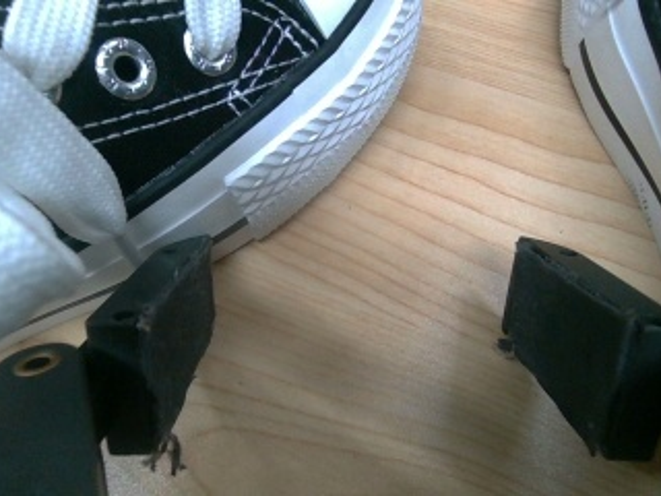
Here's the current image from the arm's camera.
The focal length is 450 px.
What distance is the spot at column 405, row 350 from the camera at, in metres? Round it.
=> 0.10 m
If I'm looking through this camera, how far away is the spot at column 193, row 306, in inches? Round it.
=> 3 in
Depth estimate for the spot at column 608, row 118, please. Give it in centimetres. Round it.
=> 13 cm
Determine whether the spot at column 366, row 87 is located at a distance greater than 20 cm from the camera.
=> no
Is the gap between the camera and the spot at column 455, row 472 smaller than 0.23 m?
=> yes
